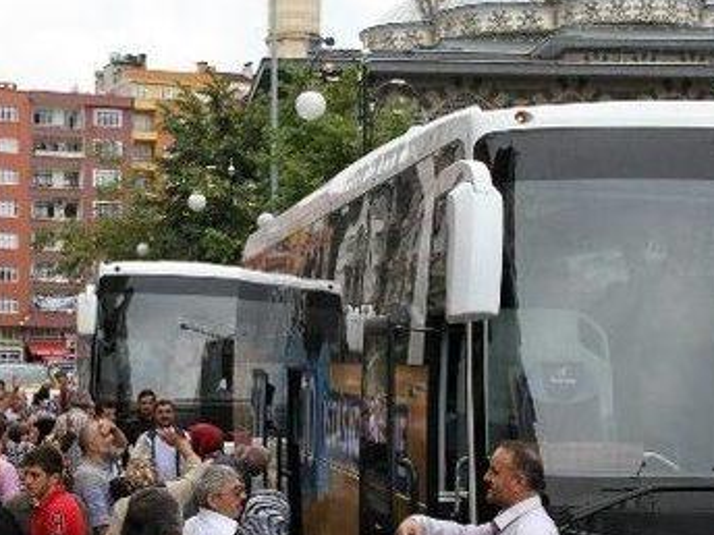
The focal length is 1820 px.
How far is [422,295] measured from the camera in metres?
8.48

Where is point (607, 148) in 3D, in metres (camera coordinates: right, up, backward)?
(1.07, 0.51, -7.86)

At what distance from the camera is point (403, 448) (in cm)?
878

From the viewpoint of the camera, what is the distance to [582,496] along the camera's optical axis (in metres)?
7.20

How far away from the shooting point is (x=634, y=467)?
23.7 ft

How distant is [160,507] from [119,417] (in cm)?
1520

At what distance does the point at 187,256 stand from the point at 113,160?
29.8 ft

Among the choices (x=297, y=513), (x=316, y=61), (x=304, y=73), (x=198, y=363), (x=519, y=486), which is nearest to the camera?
(x=519, y=486)

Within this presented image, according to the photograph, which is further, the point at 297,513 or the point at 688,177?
the point at 297,513

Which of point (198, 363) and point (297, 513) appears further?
point (198, 363)

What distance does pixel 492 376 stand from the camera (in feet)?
24.7

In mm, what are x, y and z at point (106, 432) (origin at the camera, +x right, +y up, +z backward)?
(-1634, -1077, -11822)

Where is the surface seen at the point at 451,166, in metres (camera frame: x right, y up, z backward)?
(0.41, 0.44, -8.02)

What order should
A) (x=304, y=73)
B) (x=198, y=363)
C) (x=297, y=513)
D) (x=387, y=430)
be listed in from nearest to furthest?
(x=387, y=430), (x=297, y=513), (x=198, y=363), (x=304, y=73)

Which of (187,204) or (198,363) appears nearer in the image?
(198,363)

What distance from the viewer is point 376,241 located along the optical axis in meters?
10.4

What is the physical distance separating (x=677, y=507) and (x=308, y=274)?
7155 millimetres

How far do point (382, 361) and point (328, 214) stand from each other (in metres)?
3.64

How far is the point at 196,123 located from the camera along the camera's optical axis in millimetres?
46540

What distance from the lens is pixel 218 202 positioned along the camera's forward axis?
4455 cm

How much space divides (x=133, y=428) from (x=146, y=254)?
27.9 metres

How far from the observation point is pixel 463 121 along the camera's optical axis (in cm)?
813

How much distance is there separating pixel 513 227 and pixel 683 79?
65.1 m
